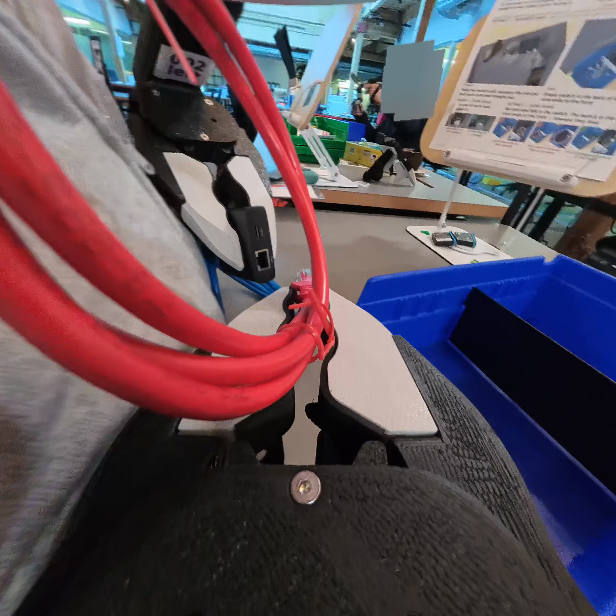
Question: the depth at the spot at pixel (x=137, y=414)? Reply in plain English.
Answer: I'd estimate 0.068 metres.

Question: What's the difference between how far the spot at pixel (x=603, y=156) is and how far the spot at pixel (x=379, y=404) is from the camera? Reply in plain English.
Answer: My estimate is 0.312 metres.

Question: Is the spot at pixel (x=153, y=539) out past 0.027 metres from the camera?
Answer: Yes.

